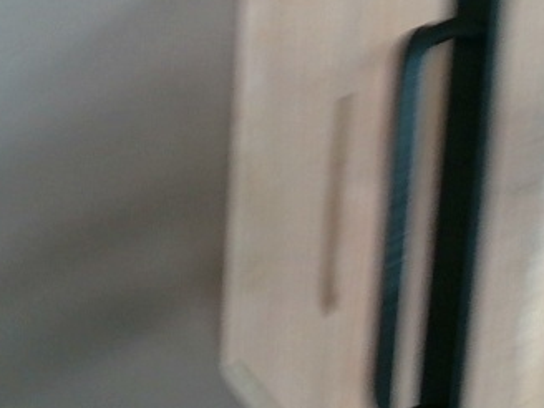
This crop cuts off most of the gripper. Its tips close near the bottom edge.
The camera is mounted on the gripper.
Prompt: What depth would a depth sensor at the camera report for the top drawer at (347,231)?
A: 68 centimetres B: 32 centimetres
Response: B

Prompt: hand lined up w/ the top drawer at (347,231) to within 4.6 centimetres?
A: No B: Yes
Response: A

